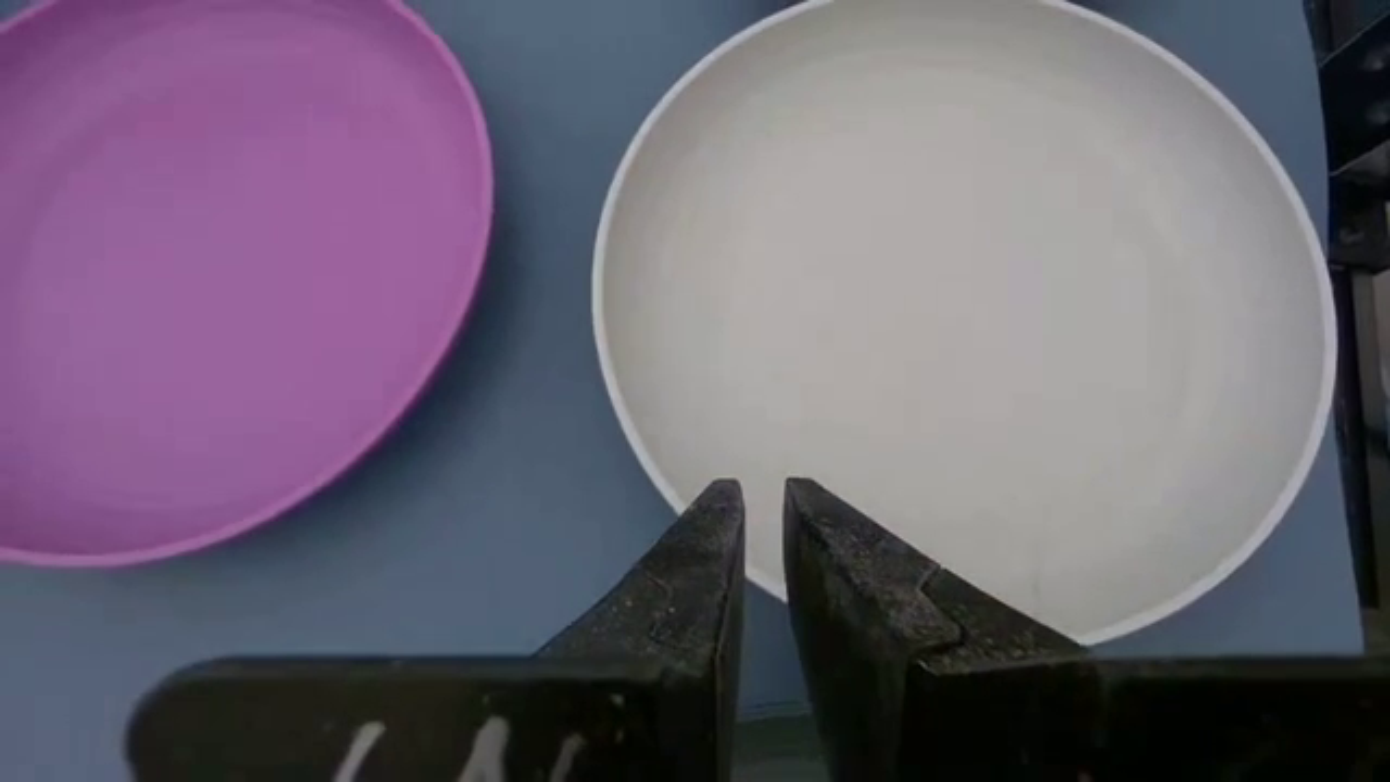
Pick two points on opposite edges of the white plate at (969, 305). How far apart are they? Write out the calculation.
Physical size ≈ 19.3 cm
Opposite edges: (595, 249), (1333, 361)
Apparent size = sqrt((1333 - 595)^2 + (361 - 249)^2) = 746 px
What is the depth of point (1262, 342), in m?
0.19
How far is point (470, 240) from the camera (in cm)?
20.8
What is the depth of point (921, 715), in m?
0.06
